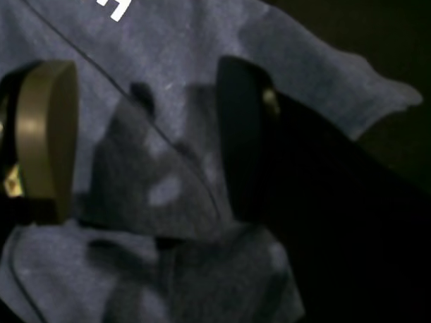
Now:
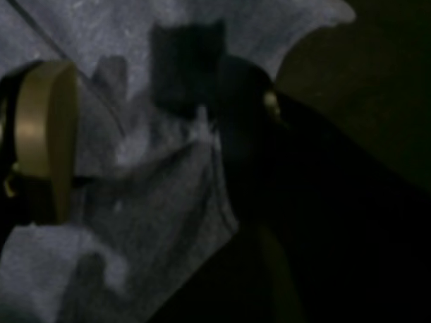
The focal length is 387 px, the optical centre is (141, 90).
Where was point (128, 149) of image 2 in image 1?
[219, 216]
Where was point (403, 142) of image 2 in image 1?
out of view
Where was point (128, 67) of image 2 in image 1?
[211, 141]
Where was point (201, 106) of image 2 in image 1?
hidden
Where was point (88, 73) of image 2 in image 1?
[176, 146]
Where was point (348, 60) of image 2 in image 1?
[416, 132]
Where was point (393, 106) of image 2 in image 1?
out of view
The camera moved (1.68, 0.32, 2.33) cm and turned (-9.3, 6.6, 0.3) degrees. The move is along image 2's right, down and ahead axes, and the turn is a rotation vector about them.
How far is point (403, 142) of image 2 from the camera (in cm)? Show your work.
In image 1: out of view, so can't triangulate
Estimated depth ≈ 23.4 cm
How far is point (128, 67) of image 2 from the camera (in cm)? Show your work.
In image 1: (211, 141)
Lens distortion: small
With the camera's turn undone = (211, 141) rotated by (9.3, -6.6, -0.3) degrees = (165, 77)
Parallax in x = 165 - 128 = 37 px
Pixels from centre = 165 - 141 = 24 px
Depth = (focal length * move right - pixels from centre * move ahead) / parallax = (387 * 1.68 - 24 * 2.33) / 37 = (650.16 - 55.92) / 37 = 594.24 / 37 = 16.1 cm
